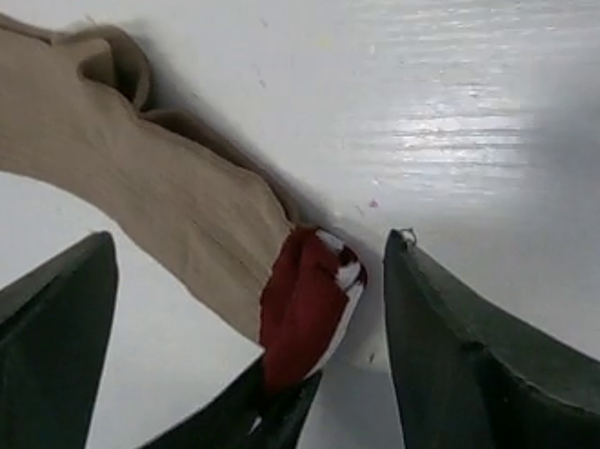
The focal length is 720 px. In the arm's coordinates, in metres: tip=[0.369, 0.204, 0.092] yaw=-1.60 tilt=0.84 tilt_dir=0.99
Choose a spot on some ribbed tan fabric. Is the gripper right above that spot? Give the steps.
Ribbed tan fabric: at (17, 97)
Going straight down, the gripper lands at: (448, 138)
Offset right in the picture ≈ -0.232 m
Offset up in the picture ≈ -0.046 m (as if seen from straight overhead; perspective puts the point's pixel above the landing spot)
Picture right, in the arm's axes = (cos(yaw), sin(yaw)) = (cos(-1.60), sin(-1.60)) = (-0.029, -1.000)
Picture up, in the arm's axes = (-sin(yaw), cos(yaw)) = (1.000, -0.029)
Move = offset right × picture right + offset up × picture up = -0.232 × (-0.029, -1.000) + (-0.046) × (1.000, -0.029) = (-0.039, 0.233) m
Goal = tip + move = (0.369, 0.204) + (-0.039, 0.233) = (0.330, 0.437) m
Distance to move = √((-0.039)² + 0.233²) = 0.236 m
Lined up (within 0.02 m)? 0.236 ≥ 0.02, so no
